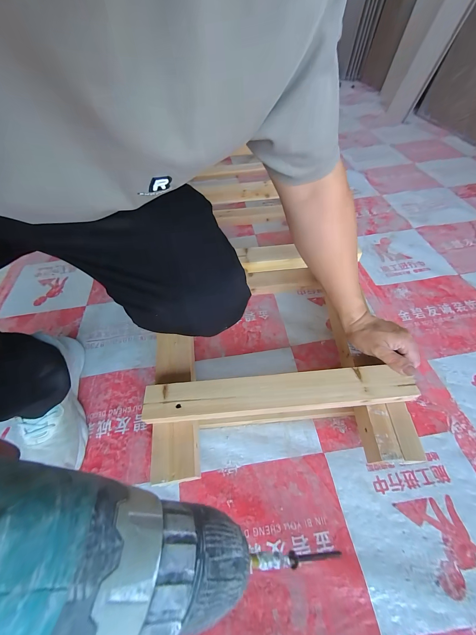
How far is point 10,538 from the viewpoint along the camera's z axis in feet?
0.20

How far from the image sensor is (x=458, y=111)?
104.0cm

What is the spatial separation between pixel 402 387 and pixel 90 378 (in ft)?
1.90

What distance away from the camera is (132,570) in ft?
0.25

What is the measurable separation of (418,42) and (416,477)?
180.8 centimetres

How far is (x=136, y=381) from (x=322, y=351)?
40.0 centimetres

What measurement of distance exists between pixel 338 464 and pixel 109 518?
0.42 metres

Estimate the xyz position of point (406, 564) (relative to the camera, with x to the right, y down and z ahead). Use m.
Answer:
(0.233, 0.341, 0.329)

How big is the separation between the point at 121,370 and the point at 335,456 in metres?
0.45

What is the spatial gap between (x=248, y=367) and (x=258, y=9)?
46.8cm

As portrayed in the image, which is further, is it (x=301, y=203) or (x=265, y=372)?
(x=265, y=372)

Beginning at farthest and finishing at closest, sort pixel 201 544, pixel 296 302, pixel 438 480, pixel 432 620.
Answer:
pixel 296 302 > pixel 438 480 > pixel 432 620 > pixel 201 544

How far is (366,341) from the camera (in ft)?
1.27

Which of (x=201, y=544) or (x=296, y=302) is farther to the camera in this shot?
(x=296, y=302)

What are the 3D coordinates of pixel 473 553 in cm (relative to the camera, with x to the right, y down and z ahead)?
(32.9, 32.9, 33.2)

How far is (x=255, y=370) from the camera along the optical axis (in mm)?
505

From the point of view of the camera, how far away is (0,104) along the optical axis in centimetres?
13.9

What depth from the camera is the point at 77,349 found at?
0.52 metres

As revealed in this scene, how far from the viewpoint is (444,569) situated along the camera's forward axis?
32.4cm

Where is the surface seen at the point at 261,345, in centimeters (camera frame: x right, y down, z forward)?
(5.3, 6.2, 53.7)

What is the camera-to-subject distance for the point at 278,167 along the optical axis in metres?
0.26

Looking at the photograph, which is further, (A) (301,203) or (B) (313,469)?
(B) (313,469)

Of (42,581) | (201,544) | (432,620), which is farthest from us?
(432,620)
